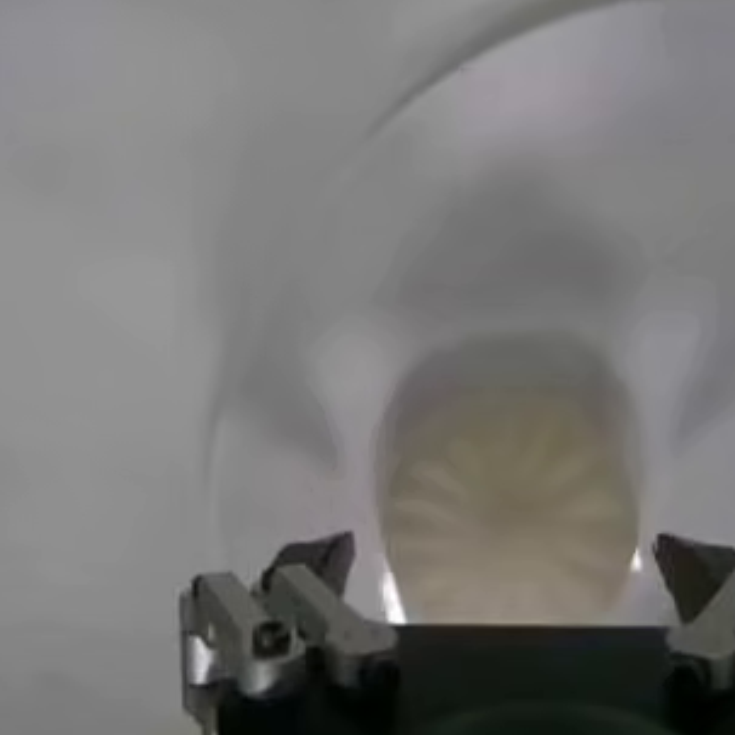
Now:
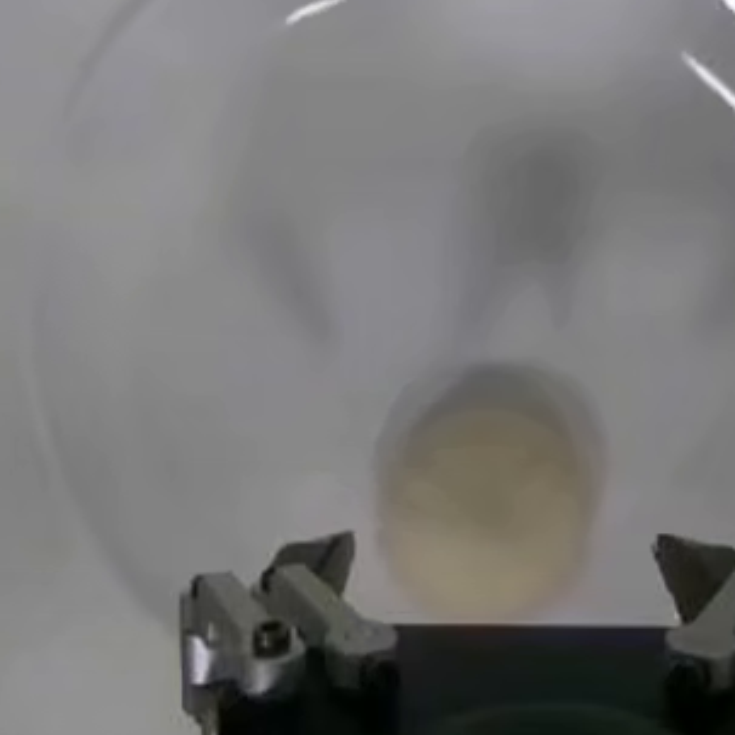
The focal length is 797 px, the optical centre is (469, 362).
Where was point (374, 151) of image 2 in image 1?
[582, 319]
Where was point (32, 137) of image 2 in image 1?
[197, 343]
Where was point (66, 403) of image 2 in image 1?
hidden
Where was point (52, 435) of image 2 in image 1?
hidden
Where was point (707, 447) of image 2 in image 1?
out of view
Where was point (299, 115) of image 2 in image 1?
[494, 288]
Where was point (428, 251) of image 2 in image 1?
[652, 425]
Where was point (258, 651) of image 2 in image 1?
on the gripper
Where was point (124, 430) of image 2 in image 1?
hidden
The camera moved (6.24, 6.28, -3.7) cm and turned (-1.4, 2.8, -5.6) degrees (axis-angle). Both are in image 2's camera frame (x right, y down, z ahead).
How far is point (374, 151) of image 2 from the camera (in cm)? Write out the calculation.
Same point in image 1: (582, 319)
Lens distortion: small
Corrected for the turn = (582, 319) rotated by (1.4, -2.8, 5.6) degrees = (547, 309)
Disparity in x = 547 - 374 = 173 px
Pixels from centre = 547 - 469 = 78 px
Depth = (focal length * move right - pixels from centre * move ahead) / disparity = (797 * 6.24 - 78 * (-3.7)) / 173 = (4973.28 - (-288.6)) / 173 = 5261.88 / 173 = 30.4 cm
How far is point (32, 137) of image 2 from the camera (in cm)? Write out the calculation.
Same point in image 1: (197, 343)
Lens distortion: small
Corrected for the turn = (197, 343) rotated by (1.4, -2.8, 5.6) degrees = (157, 294)
Disparity in y = 294 - 137 = 157 px
Pixels from centre = 294 - 362 = -68 px
Depth = (focal length * move down - pixels from centre * move ahead) / disparity = (797 * 6.28 - (-68) * (-3.7)) / 157 = (5005.16 - 251.6) / 157 = 4753.56 / 157 = 30.3 cm
